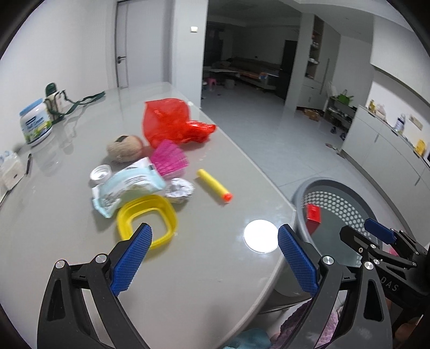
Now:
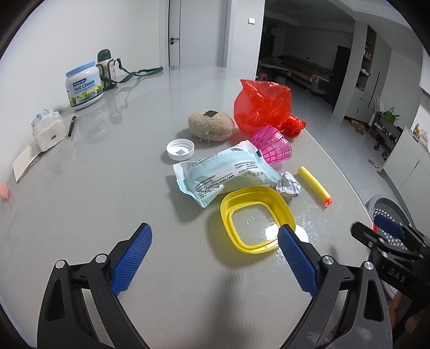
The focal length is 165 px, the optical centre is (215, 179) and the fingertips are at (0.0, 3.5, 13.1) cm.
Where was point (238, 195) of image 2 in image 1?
[134, 204]
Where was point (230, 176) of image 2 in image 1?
[122, 191]
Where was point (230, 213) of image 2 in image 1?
[129, 220]
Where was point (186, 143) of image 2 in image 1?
[106, 168]
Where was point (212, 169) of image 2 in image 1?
[111, 187]
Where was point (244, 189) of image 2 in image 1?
[137, 199]
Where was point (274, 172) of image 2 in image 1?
[163, 180]
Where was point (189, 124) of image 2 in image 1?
[107, 151]
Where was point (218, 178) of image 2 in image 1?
[115, 193]
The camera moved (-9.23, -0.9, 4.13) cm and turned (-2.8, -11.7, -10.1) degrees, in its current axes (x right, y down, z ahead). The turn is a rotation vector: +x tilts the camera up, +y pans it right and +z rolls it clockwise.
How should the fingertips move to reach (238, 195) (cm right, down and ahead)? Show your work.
Match in image 1: (134, 204)
Lens distortion: too large to triangulate
Depth by eye ≈ 17.5 cm
Right of the camera = (x - centre x) × depth / focal length = (238 - 215) × 17.5 / 165 = 2.4 cm
Down from the camera = (y - centre y) × depth / focal length = (195 - 179) × 17.5 / 165 = 1.7 cm
From the fingertips = (right, down, depth) - fingertips = (2.4, 1.7, 17.5) - (0.0, 3.5, 13.1) = (2.4, -1.8, 4.4) cm
If I closed now, would that point be between the fingertips? no
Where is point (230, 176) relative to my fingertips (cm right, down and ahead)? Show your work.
Match in image 1: (122, 191)
Lens distortion: too large to triangulate
Depth by eye ≈ 16.4 cm
Right of the camera = (x - centre x) × depth / focal length = (230 - 215) × 16.4 / 165 = 1.5 cm
Down from the camera = (y - centre y) × depth / focal length = (176 - 179) × 16.4 / 165 = -0.3 cm
From the fingertips = (right, down, depth) - fingertips = (1.5, -0.3, 16.4) - (0.0, 3.5, 13.1) = (1.5, -3.8, 3.3) cm
If I closed now, would that point be between the fingertips? no
